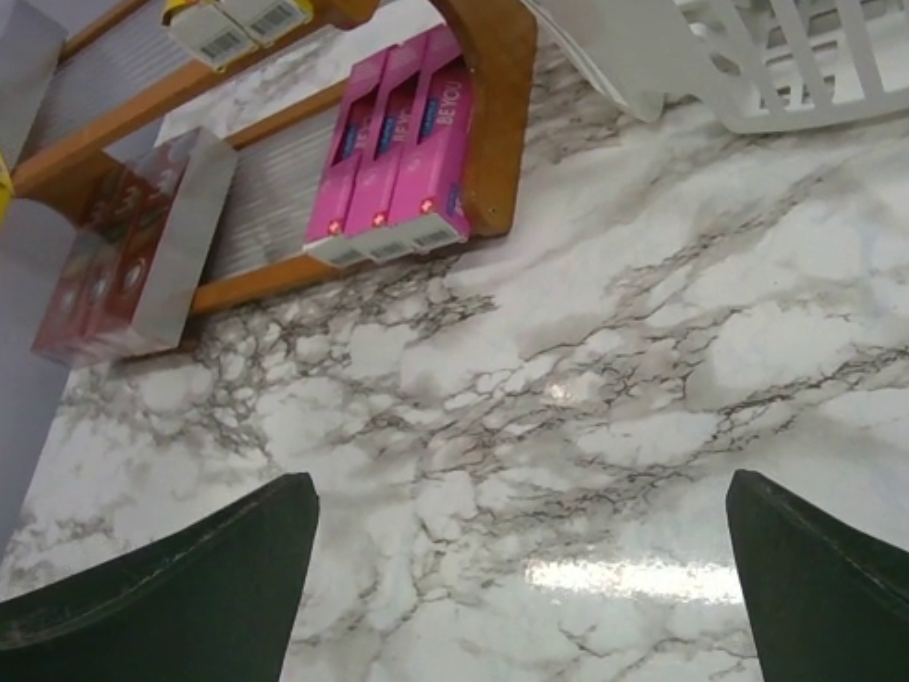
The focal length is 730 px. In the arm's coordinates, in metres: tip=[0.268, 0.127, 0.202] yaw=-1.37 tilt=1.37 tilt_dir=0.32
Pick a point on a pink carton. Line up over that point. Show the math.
Pink carton: at (428, 219)
Where the gripper would land: (782, 619)
Error right in the picture ≈ -0.149 m
Error up in the picture ≈ 0.229 m
Picture right, in the arm's axes = (cos(yaw), sin(yaw)) = (cos(-1.37), sin(-1.37)) = (0.199, -0.980)
Picture up, in the arm's axes = (-sin(yaw), cos(yaw)) = (0.980, 0.199)
Move = error right × picture right + error up × picture up = -0.149 × (0.199, -0.980) + 0.229 × (0.980, 0.199) = (0.195, 0.192) m
New position = tip + move = (0.268, 0.127) + (0.195, 0.192) = (0.463, 0.319) m
Distance to move = √(0.195² + 0.192²) = 0.274 m
Lined up already (within 0.02 m)? 0.274 ≥ 0.02, so no
